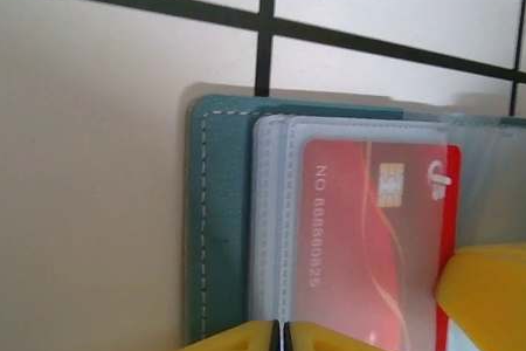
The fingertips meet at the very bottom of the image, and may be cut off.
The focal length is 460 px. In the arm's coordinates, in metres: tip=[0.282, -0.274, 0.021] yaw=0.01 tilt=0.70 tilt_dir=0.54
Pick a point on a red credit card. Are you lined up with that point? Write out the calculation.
Red credit card: at (373, 242)
Spot straight below the gripper: (246, 318)
Error right in the picture ≈ 0.028 m
Error up in the picture ≈ 0.016 m
Picture right, in the arm's axes = (cos(yaw), sin(yaw)) = (cos(0.01), sin(0.01)) = (1.000, 0.010)
Picture up, in the arm's axes = (-sin(yaw), cos(yaw)) = (-0.010, 1.000)
Move = error right · picture right + error up · picture up = 0.028 · (1.000, 0.010) + 0.016 · (-0.010, 1.000) = (0.028, 0.016) m
Goal = tip + move = (0.282, -0.274) + (0.028, 0.016) = (0.310, -0.258) m
Length of the move = √(0.028² + 0.016²) = 0.032 m
Lined up (within 0.02 m)? 0.032 ≥ 0.02, so no
